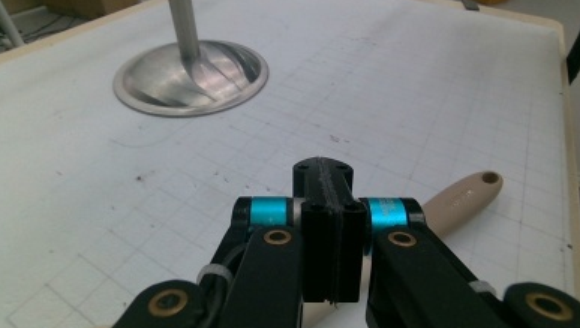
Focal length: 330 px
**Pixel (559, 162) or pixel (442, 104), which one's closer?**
pixel (559, 162)

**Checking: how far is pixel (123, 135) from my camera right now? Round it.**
around 25 centimeters

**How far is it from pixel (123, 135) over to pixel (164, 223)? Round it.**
around 10 centimeters

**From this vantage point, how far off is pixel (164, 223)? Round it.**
around 20 centimeters

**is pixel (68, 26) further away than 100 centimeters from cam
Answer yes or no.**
yes

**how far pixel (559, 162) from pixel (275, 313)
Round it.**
around 29 centimeters

